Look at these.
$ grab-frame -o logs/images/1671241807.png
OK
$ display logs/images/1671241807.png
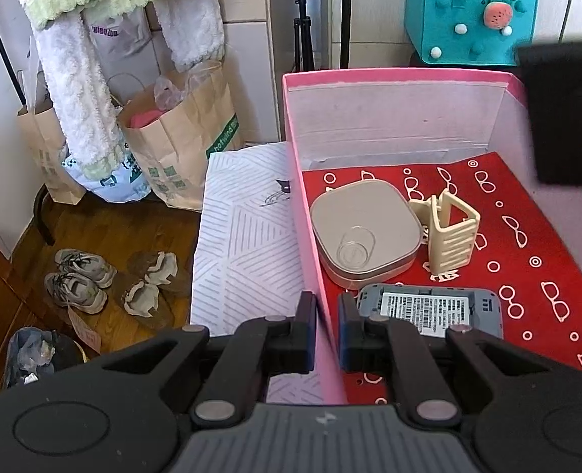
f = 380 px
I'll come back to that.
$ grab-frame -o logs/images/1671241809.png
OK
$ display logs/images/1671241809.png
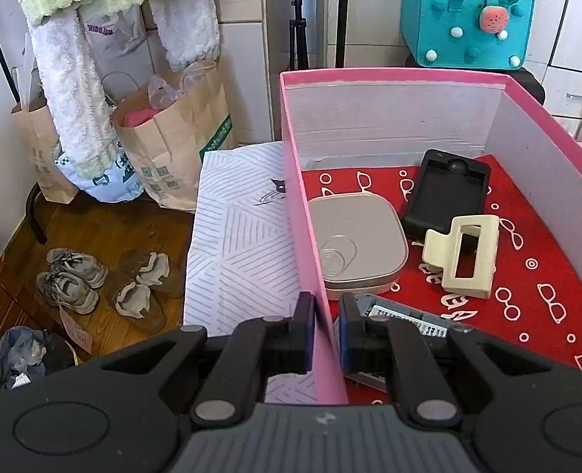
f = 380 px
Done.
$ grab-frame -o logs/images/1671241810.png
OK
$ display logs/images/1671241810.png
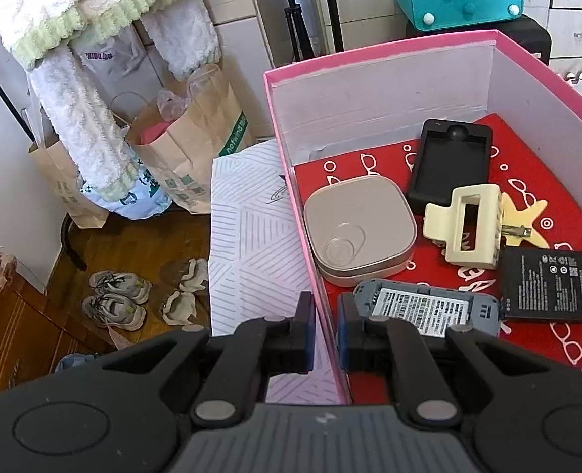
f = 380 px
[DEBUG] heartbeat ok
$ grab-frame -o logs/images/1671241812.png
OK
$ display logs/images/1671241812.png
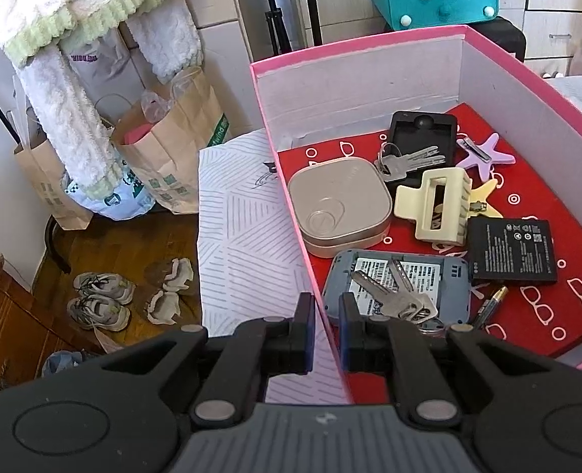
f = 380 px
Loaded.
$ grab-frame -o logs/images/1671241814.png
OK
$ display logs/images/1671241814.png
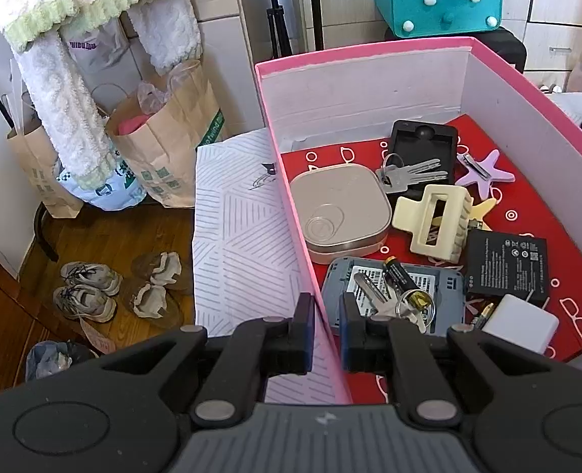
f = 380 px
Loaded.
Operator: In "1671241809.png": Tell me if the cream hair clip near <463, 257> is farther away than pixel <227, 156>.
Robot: no
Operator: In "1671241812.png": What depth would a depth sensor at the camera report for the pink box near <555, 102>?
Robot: 20.8 cm
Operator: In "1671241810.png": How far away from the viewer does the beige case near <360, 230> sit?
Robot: 25.4 cm
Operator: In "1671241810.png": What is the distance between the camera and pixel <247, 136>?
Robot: 105.4 cm
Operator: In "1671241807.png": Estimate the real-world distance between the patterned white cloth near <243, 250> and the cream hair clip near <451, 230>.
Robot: 15.5 cm
